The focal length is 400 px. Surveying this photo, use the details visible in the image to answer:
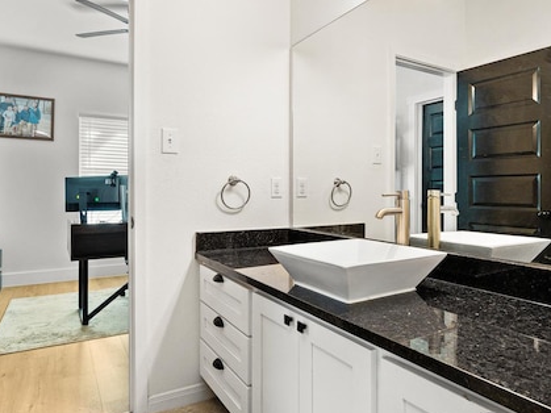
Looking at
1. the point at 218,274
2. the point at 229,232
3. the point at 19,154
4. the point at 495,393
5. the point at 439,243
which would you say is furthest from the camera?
the point at 19,154

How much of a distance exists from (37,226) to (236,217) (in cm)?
343

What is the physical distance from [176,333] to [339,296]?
1.14m

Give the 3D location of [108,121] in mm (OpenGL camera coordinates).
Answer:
(-2039, 1045, -4944)

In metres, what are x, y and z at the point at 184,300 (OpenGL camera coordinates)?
(-0.45, -0.47, -2.02)

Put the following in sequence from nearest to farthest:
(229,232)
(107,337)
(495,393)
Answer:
(495,393)
(229,232)
(107,337)

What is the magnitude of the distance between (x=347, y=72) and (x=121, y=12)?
8.56 feet

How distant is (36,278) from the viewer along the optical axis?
14.9 feet

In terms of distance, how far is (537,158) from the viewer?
3.70 ft

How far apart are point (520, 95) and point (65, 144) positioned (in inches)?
187

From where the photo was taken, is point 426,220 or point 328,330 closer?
point 328,330

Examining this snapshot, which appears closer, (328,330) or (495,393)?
(495,393)

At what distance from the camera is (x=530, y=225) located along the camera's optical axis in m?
1.16

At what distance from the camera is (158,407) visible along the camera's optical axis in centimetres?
196

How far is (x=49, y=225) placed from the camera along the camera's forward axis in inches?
181

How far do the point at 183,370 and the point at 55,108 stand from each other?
380 centimetres

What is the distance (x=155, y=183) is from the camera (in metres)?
1.92

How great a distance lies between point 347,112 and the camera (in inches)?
78.0

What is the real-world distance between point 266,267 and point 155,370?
0.82 m

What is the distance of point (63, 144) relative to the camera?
4673 mm

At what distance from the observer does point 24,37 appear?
13.4 feet

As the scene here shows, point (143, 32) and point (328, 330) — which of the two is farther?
point (143, 32)

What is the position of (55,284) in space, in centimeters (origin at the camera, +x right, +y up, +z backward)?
(-243, -87, -455)
